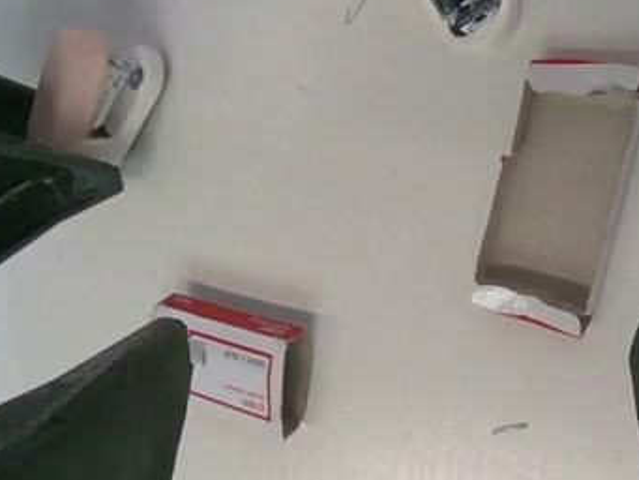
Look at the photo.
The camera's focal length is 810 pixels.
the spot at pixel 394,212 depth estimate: 28.0 centimetres
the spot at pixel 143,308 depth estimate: 35.6 centimetres
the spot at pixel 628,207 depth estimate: 23.1 centimetres
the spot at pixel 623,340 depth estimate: 23.3 centimetres
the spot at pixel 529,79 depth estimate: 23.9 centimetres
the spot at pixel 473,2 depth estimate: 24.8 centimetres
